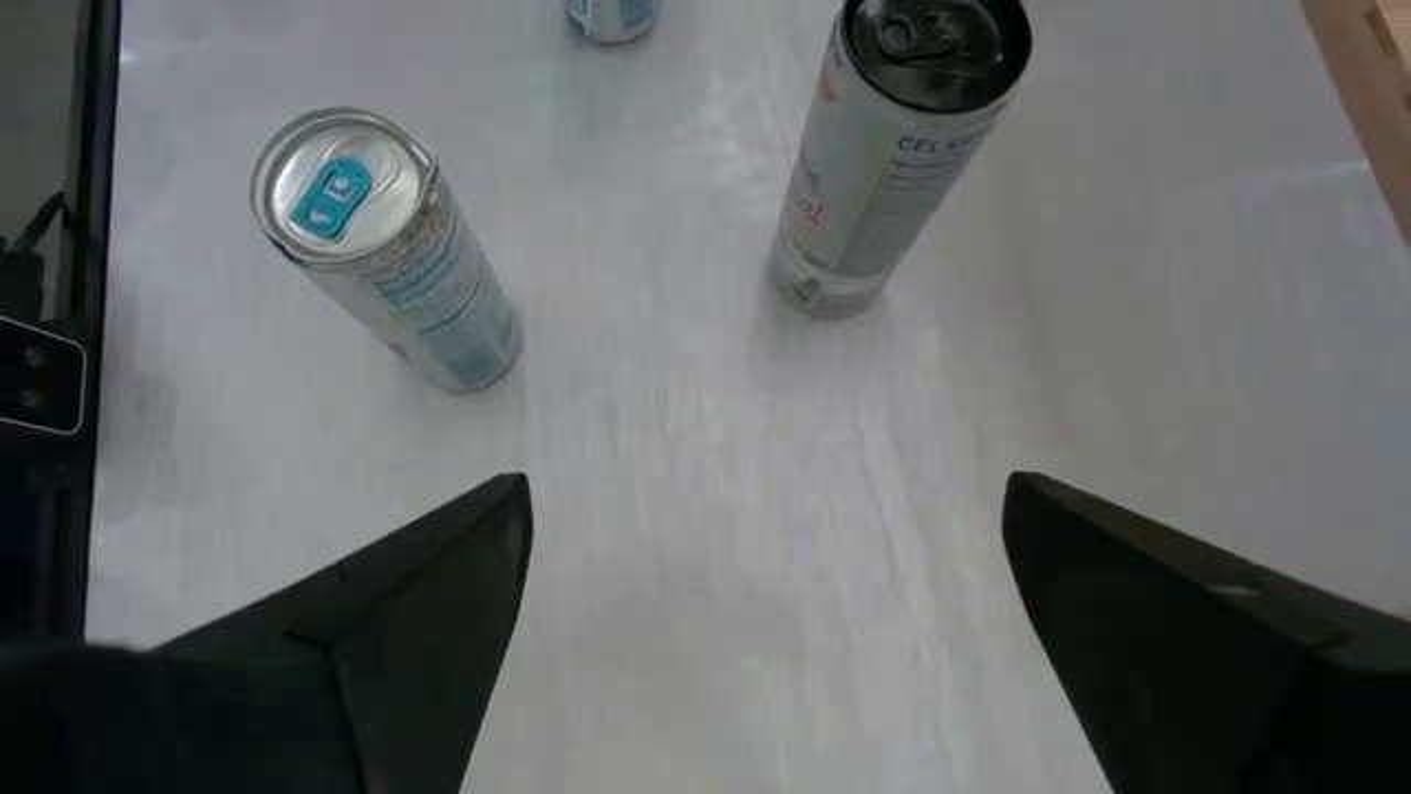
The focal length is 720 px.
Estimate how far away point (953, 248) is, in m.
0.36
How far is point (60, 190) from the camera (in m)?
0.35
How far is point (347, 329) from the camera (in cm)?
34.0
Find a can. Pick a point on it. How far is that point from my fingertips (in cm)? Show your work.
Where the fingertips would meet: pixel (772, 520), depth ≈ 10.9 cm
Can: pixel (356, 208), depth ≈ 20.8 cm
Ahead = object depth − fingertip depth = 20.8 − 10.9 = 9.9 cm
Right of the fingertips ≈ -11.2 cm
Down from the fingertips ≈ -7.4 cm
Total distance = √(ahead² + right² + down²) = √(9.9² + (-11.2)² + (-7.4)²) = 16.7 cm
